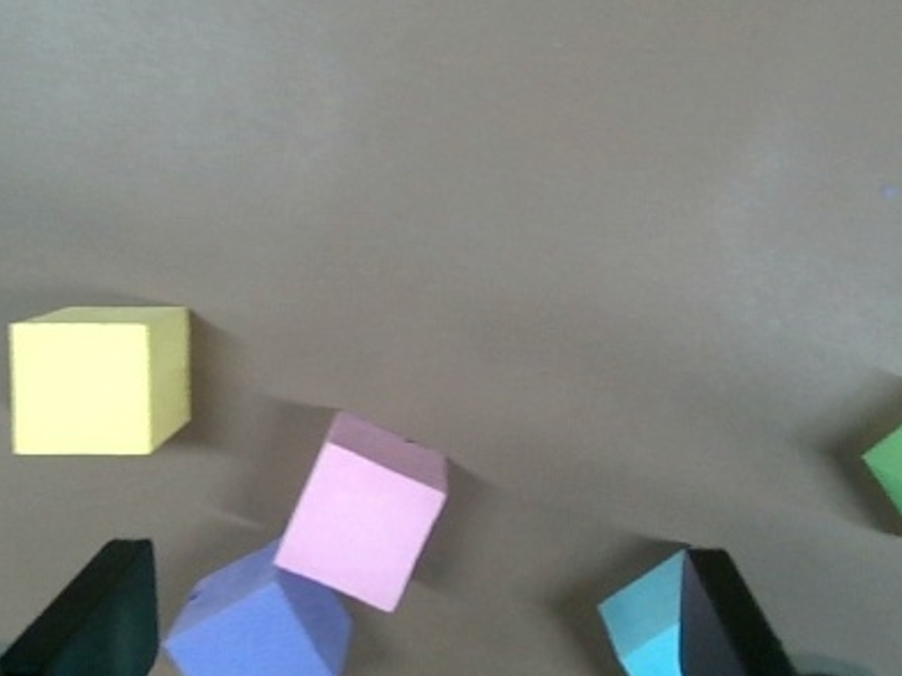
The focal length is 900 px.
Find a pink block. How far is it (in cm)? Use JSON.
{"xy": [372, 494], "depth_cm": 41.1}
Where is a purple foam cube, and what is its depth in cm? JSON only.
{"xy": [261, 637], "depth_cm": 40.9}
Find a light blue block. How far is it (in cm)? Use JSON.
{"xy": [640, 614], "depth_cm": 44.8}
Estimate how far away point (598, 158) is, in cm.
46.5
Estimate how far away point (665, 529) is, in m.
0.481
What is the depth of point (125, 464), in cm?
46.2
